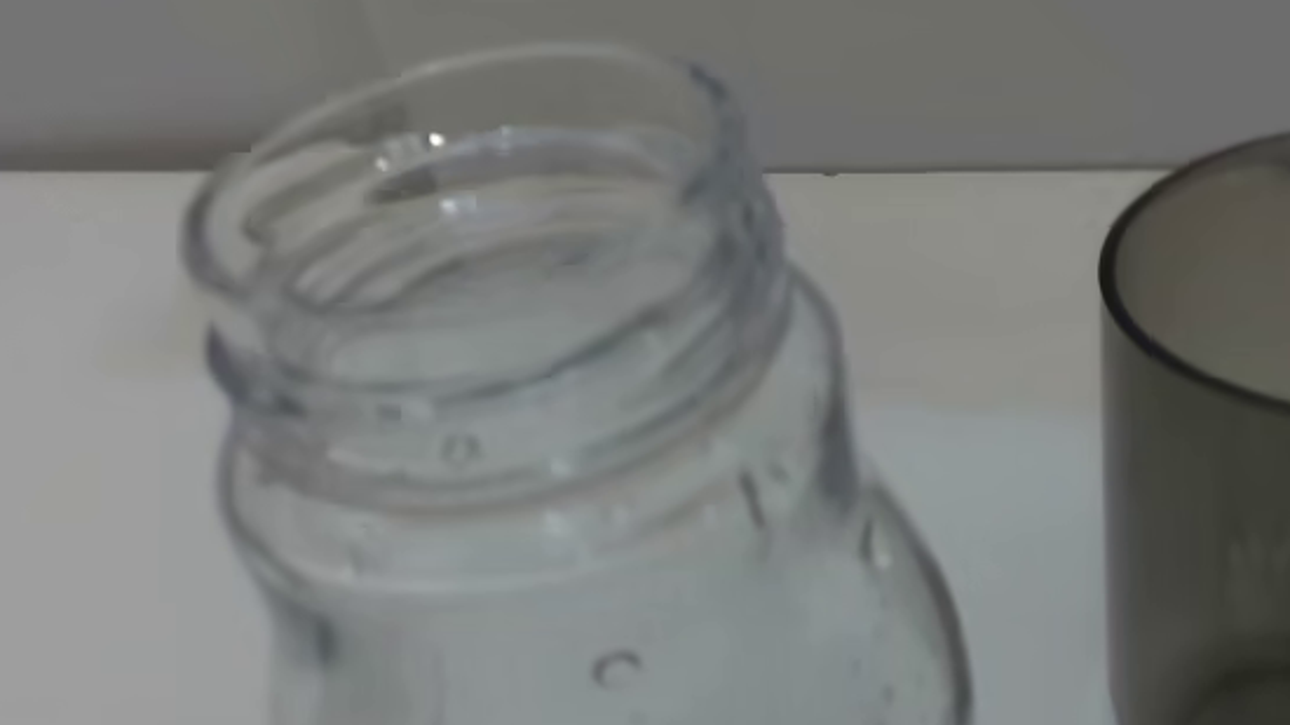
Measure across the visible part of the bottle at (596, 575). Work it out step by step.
Real size ≈ 14.1 cm
Opposite edges: (274, 641), (904, 513)
Size in pixels = √((904 - 274)² + (641 - 513)²) = 643 px
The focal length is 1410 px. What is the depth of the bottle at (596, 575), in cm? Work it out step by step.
Depth = focal length × real size / size in pixels = 1410 × 14.1 / 643 = 30.9 cm
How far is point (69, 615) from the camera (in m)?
0.329
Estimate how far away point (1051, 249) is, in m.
0.389
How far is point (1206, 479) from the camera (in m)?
0.188
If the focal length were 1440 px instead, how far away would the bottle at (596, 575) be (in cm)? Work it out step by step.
Depth = focal length × real size / size in pixels = 1440 × 14.1 / 643 = 31.6 cm
